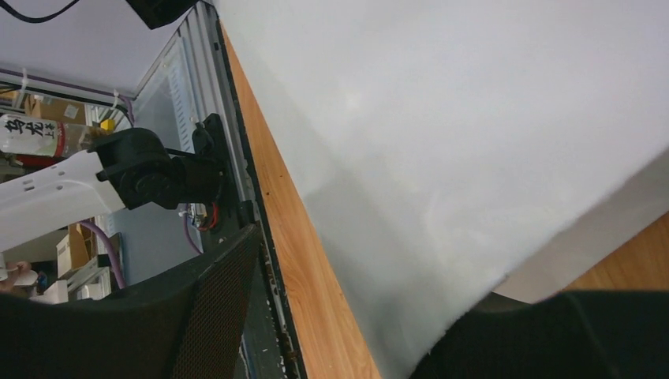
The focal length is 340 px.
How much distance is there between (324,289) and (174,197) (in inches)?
8.40

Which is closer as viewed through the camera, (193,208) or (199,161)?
(199,161)

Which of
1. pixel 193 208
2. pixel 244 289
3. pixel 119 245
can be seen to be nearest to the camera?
pixel 244 289

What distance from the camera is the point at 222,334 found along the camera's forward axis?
9.9 cm

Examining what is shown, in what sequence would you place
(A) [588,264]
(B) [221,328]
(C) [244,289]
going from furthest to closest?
(A) [588,264] → (C) [244,289] → (B) [221,328]

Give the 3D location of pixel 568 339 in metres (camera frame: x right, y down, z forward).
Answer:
(0.025, 0.016, 0.035)

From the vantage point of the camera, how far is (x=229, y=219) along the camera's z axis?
0.47m

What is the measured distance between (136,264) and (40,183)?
0.37 m

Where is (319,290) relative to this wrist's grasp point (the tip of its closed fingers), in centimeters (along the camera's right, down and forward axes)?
(-0.8, 9.2, 22.0)

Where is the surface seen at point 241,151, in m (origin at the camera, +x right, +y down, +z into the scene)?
(-0.126, -0.049, 0.472)

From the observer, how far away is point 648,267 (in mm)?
203

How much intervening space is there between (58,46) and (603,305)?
75.8 centimetres

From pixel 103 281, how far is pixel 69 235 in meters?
1.86

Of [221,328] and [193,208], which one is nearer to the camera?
[221,328]

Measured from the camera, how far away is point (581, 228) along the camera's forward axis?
223 mm

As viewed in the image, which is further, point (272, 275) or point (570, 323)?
point (272, 275)

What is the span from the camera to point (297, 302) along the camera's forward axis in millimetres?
389

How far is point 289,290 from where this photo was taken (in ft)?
1.30

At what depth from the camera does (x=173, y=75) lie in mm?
604

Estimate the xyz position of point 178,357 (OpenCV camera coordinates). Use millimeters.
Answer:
(-32, 36, 72)

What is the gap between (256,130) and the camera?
1.475 feet

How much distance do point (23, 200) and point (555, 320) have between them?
17.10 inches

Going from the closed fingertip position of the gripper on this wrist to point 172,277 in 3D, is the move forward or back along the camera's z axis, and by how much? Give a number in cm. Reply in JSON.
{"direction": "back", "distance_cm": 6.1}

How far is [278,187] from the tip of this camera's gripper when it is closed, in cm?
27.5

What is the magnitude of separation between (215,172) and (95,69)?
0.39 m

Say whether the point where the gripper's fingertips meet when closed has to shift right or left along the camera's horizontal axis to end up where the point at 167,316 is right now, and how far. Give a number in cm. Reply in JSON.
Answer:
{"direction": "left", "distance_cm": 2.6}

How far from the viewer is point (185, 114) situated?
0.57 meters
